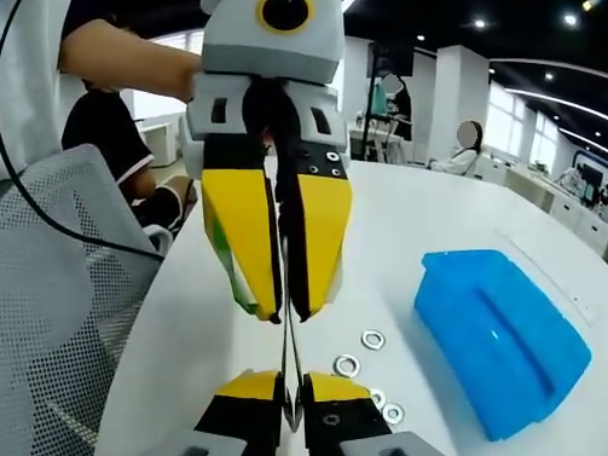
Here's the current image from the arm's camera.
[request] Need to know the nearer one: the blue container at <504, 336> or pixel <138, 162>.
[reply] The blue container at <504, 336>
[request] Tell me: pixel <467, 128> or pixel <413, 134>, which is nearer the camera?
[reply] Pixel <467, 128>
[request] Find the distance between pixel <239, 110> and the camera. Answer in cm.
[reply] 10.4 cm
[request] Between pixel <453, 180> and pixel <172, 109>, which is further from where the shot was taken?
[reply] Pixel <172, 109>
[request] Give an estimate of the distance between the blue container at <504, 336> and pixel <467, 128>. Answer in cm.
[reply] 211.1 cm
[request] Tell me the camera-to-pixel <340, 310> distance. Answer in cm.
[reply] 21.1 cm
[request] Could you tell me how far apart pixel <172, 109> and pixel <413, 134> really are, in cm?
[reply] 419.8 cm
